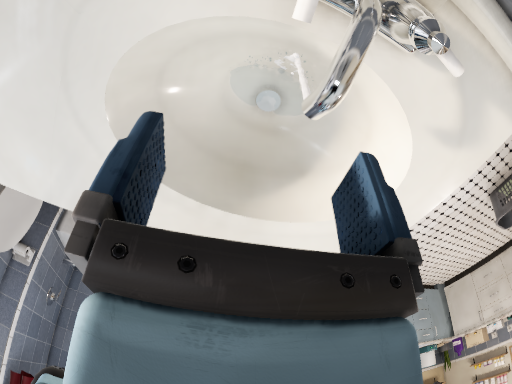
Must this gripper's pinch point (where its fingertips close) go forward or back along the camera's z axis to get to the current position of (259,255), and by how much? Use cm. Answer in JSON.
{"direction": "back", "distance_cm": 6.3}

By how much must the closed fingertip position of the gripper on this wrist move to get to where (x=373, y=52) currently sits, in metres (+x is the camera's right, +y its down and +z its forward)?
(0.118, -0.125, 0.092)

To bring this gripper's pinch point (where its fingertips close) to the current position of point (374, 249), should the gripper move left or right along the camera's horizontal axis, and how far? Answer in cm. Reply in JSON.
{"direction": "right", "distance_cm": 4.7}

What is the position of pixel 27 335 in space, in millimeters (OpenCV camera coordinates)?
(-1627, 1022, 1163)

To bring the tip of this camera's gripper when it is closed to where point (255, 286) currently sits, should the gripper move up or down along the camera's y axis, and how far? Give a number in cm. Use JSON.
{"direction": "down", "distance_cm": 3.9}

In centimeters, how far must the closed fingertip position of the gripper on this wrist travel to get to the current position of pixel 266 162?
33.7

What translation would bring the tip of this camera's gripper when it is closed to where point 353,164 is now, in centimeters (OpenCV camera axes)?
(4.8, 0.2, -0.4)

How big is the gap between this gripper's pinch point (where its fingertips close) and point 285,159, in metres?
0.341

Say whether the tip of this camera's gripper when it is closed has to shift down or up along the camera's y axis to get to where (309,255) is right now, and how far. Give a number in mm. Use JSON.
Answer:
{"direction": "down", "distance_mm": 34}

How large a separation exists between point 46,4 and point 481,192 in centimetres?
258.0

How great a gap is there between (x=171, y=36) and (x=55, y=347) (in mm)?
2647

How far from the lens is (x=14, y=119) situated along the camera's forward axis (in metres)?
0.277

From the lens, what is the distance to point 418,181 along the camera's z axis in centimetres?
35.6

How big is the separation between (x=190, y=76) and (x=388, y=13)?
0.279m

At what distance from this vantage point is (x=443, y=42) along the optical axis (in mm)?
135

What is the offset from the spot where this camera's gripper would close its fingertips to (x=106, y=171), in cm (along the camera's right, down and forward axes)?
(-5.3, 0.9, -4.9)

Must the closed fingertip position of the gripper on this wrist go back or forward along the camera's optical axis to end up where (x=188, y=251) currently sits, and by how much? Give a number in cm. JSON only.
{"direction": "back", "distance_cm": 6.7}

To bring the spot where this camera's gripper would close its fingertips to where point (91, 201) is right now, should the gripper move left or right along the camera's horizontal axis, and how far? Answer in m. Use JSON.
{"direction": "left", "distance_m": 0.053}

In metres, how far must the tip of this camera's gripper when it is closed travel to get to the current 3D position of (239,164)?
0.331

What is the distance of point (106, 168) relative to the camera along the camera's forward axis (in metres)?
0.082
